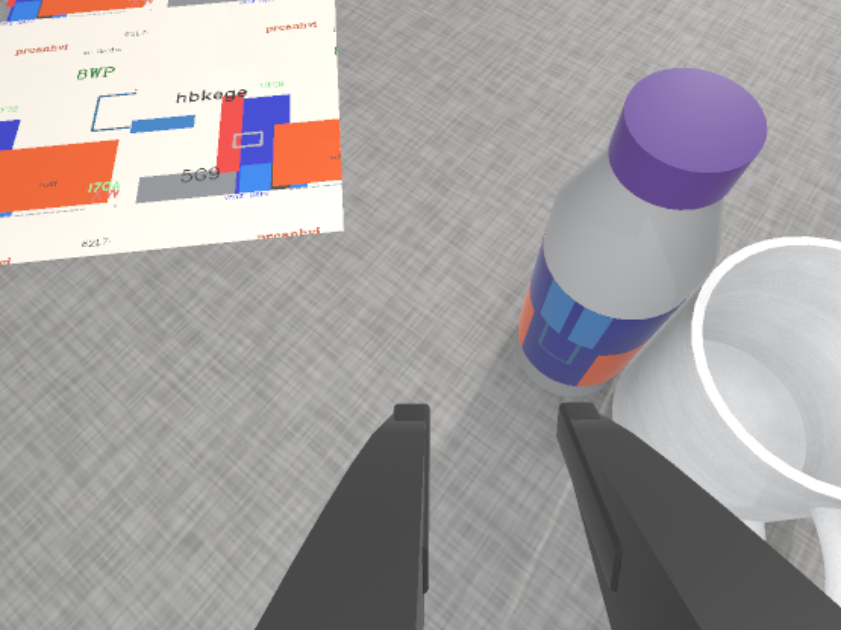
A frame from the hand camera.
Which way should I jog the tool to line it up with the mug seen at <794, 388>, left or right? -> Right
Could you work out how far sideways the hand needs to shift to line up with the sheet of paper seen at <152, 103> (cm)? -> Left 17.1 cm
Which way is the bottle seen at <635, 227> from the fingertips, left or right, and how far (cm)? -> Right 3.8 cm
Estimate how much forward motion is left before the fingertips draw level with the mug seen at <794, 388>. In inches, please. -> 4.4 in
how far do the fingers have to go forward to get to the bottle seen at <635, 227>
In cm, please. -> 4.7 cm
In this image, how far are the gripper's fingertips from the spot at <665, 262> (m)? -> 0.069 m
